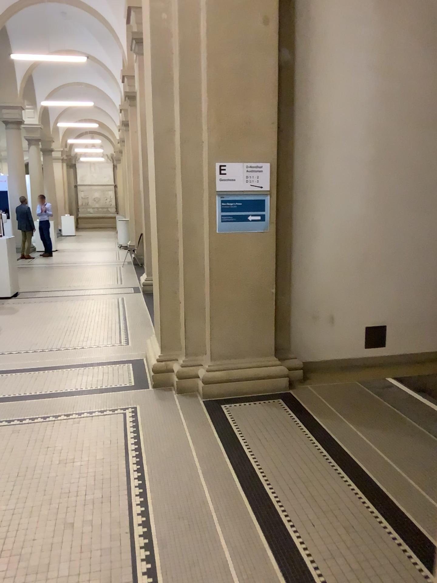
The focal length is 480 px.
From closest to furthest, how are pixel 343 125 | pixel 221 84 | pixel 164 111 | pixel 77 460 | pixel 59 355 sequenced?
1. pixel 77 460
2. pixel 221 84
3. pixel 164 111
4. pixel 343 125
5. pixel 59 355

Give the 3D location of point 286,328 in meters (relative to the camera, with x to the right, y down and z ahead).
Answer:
(0.59, 0.34, 4.27)

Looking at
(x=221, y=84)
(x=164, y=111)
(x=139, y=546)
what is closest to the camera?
(x=139, y=546)

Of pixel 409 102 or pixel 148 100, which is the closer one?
pixel 148 100

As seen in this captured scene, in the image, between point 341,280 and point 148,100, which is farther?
point 341,280

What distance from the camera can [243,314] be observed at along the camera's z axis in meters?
3.86

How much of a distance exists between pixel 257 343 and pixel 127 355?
151 centimetres

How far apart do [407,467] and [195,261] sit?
6.88 ft

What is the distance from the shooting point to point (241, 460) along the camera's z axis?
2885mm

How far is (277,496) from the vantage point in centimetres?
253

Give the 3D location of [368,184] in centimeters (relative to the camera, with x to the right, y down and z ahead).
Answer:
(130, -92, 422)

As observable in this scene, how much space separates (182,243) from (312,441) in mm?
1815

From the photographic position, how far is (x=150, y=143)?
153 inches

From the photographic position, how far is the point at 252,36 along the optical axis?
138 inches

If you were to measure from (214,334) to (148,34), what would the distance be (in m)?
2.40

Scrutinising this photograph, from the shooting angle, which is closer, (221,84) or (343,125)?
(221,84)

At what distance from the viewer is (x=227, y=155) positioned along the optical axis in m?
3.62

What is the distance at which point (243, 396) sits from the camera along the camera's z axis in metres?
3.82

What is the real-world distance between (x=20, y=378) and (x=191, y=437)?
192cm

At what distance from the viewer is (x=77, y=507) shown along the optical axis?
246 centimetres

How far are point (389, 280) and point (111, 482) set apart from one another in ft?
9.80

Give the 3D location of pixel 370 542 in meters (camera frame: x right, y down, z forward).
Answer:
(0.69, 1.14, 2.19)

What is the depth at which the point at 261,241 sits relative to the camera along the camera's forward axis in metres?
3.77
